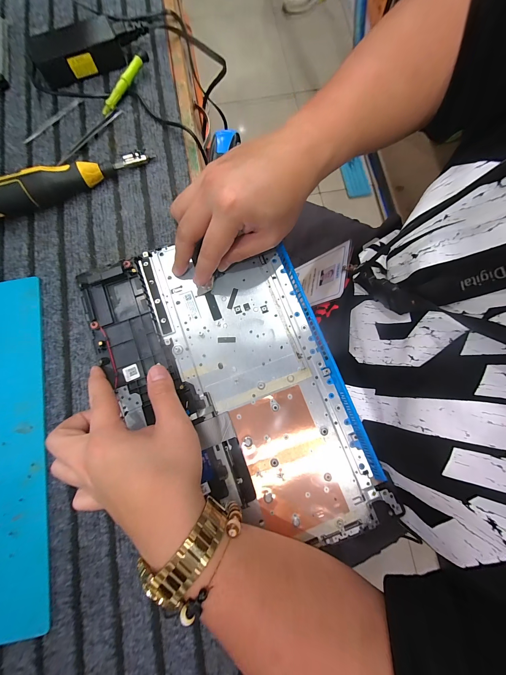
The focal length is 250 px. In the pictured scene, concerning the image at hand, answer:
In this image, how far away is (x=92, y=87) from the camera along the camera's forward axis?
0.341 m

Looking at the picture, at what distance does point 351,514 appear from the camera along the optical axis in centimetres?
24.1

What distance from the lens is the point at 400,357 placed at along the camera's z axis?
0.249 metres

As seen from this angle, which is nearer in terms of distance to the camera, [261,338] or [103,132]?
[261,338]

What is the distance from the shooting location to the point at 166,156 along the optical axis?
318mm

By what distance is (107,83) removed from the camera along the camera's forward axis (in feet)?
1.125

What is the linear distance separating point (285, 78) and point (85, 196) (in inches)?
62.96

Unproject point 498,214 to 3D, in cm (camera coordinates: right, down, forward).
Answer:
(17.8, -8.9, 17.9)

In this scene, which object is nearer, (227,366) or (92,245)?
(227,366)

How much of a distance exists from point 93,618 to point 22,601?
0.067 meters

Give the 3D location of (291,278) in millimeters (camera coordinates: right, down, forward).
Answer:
(44, -67, 283)

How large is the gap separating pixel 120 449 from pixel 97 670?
0.227 meters

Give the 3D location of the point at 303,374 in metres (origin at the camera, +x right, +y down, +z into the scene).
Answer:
(0.054, 0.040, 0.264)

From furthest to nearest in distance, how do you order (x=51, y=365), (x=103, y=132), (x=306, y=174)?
(x=103, y=132), (x=51, y=365), (x=306, y=174)

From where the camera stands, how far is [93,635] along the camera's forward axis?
230 millimetres

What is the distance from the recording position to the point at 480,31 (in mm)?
207

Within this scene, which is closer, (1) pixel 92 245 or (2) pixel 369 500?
(2) pixel 369 500

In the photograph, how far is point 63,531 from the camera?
24.4 centimetres

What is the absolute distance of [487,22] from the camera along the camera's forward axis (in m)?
0.200

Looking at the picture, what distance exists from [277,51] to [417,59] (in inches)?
67.56

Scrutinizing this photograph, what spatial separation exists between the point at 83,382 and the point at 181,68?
1.465 ft

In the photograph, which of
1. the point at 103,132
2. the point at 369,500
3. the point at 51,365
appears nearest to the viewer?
the point at 369,500

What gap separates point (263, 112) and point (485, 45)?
153.2 centimetres
